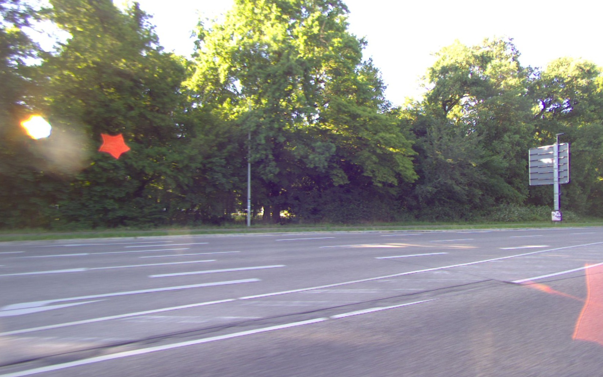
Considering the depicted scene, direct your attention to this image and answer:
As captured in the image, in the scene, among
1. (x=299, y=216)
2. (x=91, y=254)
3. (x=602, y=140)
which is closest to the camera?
(x=91, y=254)

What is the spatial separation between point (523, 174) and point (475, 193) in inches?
458

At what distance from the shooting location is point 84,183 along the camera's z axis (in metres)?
20.1

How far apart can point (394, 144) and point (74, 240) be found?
20.1 meters

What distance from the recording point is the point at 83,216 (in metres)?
20.6

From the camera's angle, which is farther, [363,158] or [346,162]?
[346,162]

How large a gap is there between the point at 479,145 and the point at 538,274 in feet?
88.3

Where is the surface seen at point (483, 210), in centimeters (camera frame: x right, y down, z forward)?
(1625, 192, 3224)

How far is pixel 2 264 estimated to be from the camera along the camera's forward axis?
837 centimetres

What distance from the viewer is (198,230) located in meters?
17.6

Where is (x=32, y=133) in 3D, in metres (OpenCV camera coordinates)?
(-13.51, -2.63, 18.27)

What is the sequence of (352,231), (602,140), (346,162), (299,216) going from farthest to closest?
(602,140) → (346,162) → (299,216) → (352,231)

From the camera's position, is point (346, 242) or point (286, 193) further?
point (286, 193)

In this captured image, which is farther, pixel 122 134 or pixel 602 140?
pixel 602 140

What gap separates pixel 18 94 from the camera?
18.2 m

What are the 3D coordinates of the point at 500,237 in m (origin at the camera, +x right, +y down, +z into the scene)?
(9.36, 2.21, 16.93)

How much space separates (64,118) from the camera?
17258 mm

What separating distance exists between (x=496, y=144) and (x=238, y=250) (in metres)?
32.5

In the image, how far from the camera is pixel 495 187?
33019 mm

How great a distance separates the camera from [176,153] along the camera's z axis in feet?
70.7

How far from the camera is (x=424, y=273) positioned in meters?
7.68

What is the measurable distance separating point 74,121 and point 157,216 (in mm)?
6974

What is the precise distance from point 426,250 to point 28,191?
20214mm
